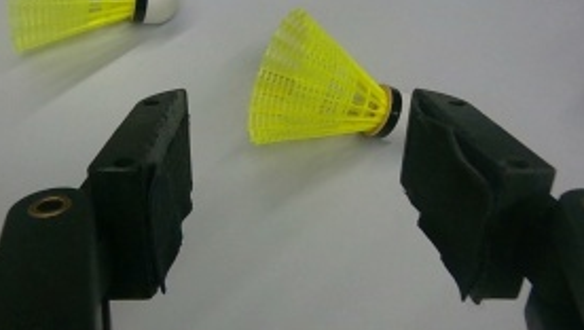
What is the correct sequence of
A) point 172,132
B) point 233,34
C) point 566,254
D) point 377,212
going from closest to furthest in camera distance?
point 566,254 → point 172,132 → point 377,212 → point 233,34

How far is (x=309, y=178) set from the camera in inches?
9.05

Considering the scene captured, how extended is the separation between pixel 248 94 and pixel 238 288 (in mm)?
98

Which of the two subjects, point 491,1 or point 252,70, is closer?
point 252,70

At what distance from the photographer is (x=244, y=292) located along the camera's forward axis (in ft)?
0.680

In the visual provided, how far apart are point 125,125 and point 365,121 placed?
14.3 centimetres

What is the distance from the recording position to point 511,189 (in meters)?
0.077

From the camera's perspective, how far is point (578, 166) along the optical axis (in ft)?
0.843

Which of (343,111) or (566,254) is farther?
(343,111)

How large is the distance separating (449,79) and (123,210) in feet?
0.746

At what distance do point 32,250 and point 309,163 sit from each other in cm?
17.5

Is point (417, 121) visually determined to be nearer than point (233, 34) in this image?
Yes

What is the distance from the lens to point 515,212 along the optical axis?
0.259 feet

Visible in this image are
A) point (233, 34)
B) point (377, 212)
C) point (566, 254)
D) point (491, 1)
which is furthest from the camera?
point (491, 1)

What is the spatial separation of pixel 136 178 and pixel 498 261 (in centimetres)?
6.4

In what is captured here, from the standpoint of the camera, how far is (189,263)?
20.7 cm

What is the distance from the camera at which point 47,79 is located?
225 millimetres

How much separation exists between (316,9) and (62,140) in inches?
6.13

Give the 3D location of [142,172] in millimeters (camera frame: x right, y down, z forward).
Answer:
(-25, 1, 75)

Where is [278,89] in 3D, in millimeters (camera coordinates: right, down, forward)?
(-7, -37, 226)

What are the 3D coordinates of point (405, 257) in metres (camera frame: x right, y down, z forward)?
(0.054, 0.044, 0.225)

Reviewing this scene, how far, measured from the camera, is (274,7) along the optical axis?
0.855 ft

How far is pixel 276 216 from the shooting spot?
22.1 cm
